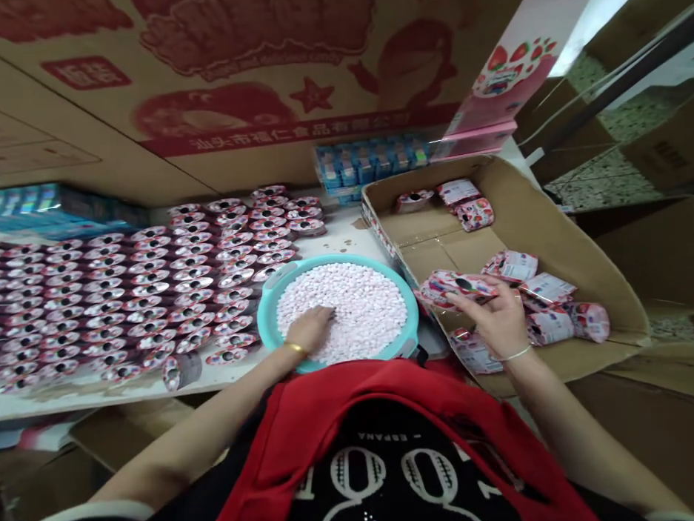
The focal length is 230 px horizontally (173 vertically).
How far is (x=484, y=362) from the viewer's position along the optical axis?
0.429 meters

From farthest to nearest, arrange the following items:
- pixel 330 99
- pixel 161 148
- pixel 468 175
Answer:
pixel 468 175
pixel 161 148
pixel 330 99

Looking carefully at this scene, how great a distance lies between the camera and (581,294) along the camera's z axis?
45.9 centimetres

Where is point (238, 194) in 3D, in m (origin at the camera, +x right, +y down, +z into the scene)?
(-0.290, -0.236, 0.627)

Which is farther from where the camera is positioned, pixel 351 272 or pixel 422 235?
pixel 422 235

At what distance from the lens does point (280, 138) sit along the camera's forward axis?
0.418m

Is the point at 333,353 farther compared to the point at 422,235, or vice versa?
the point at 422,235

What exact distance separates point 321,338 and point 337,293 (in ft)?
0.390

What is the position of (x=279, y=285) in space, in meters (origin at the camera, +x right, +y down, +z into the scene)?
(-0.141, 0.070, 0.485)

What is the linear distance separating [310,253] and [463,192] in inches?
16.23

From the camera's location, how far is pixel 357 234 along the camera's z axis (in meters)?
0.600

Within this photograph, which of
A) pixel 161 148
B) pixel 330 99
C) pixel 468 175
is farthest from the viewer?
pixel 468 175

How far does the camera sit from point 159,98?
313 millimetres

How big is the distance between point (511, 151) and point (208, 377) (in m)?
1.083

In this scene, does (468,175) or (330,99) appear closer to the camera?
(330,99)

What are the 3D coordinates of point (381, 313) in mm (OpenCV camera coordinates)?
(70, 140, 464)

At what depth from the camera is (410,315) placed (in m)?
0.439

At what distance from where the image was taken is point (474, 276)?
313 millimetres

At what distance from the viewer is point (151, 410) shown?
976 millimetres

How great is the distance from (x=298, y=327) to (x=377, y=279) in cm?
19.3

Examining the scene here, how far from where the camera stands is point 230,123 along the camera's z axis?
363mm

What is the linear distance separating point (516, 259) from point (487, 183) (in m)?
0.236

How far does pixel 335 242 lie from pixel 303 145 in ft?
0.934
